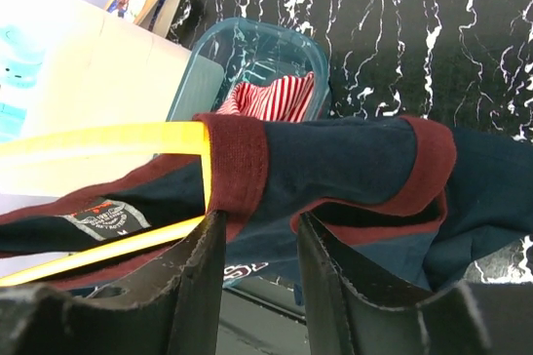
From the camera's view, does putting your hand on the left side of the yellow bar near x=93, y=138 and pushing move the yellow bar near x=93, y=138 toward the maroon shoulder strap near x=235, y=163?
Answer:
yes
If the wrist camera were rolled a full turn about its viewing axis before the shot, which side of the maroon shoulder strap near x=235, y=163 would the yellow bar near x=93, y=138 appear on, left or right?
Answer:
left
